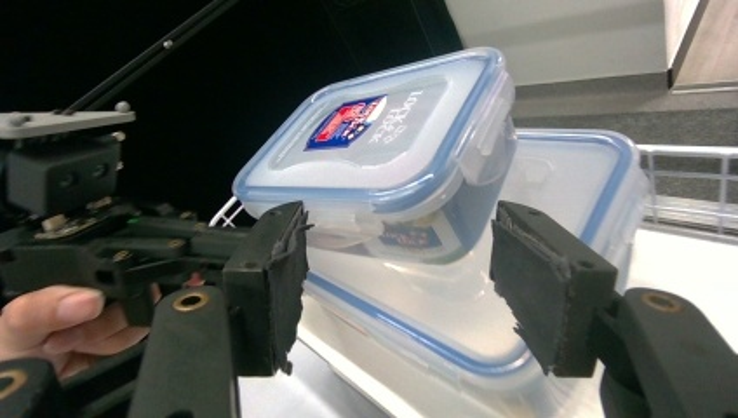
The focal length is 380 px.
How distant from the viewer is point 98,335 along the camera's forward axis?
197 millimetres

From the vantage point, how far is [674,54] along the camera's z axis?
1.25m

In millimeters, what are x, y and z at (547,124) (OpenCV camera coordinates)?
(690, -324, 1452)

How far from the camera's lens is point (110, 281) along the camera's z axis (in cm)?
17.3

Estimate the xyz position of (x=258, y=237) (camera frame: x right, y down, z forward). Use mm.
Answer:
(-24, 6, 82)

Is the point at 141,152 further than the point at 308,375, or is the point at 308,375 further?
the point at 141,152

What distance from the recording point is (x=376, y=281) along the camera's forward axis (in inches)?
7.00

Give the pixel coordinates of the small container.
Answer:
(383, 143)

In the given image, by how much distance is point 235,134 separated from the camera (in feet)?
3.87

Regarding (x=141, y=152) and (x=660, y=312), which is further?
(x=141, y=152)

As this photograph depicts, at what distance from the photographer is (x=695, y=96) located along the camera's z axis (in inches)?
46.97

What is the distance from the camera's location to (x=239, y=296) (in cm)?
7.0

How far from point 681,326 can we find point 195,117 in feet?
3.95

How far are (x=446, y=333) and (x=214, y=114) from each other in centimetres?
114.6

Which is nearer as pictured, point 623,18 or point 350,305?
point 350,305

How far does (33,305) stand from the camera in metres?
0.17

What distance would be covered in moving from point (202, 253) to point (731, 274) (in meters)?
0.25

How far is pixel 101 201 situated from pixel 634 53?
155.0 centimetres
